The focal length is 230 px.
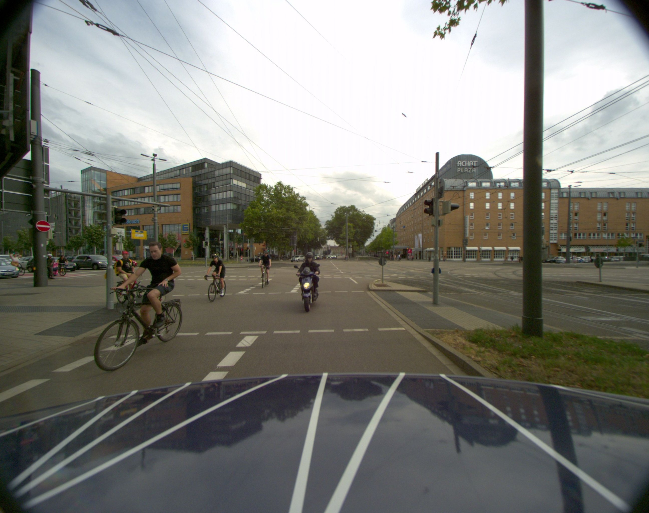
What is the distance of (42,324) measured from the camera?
5820mm

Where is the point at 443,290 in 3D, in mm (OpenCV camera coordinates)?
(5491, 1480, 10632)

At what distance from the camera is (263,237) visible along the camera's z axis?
182 feet

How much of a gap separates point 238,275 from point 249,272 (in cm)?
223

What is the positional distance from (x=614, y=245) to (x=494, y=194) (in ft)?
103

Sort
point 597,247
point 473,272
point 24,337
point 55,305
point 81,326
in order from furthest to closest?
point 597,247, point 473,272, point 55,305, point 81,326, point 24,337

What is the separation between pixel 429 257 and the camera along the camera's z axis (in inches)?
2436

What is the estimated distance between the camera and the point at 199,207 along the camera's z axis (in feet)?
220

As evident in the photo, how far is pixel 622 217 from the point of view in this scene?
62.6 metres

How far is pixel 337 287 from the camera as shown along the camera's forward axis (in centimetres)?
1123

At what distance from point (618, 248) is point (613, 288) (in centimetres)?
8414

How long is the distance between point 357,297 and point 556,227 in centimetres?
8295

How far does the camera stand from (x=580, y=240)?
62559 millimetres

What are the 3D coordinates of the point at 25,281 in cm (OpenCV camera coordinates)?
(-2068, 156, 1568)

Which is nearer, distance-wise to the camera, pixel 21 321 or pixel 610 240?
pixel 21 321

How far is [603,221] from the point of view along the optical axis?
2463 inches

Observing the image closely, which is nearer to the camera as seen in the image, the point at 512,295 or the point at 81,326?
the point at 81,326

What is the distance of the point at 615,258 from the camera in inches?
1699

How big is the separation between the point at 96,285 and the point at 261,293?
11865 mm

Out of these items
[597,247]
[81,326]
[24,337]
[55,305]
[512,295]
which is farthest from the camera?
[597,247]

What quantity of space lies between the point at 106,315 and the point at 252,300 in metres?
4.22

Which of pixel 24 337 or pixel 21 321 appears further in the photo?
pixel 21 321

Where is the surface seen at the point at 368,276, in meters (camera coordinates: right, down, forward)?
(3.26, 1.37, 17.53)
